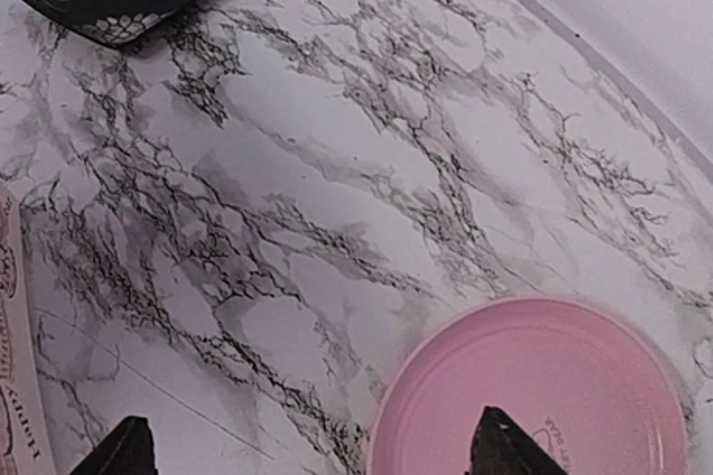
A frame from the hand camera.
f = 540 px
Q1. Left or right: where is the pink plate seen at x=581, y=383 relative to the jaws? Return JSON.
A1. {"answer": "right"}

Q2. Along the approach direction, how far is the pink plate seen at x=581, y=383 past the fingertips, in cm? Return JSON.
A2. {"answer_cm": 13.7}

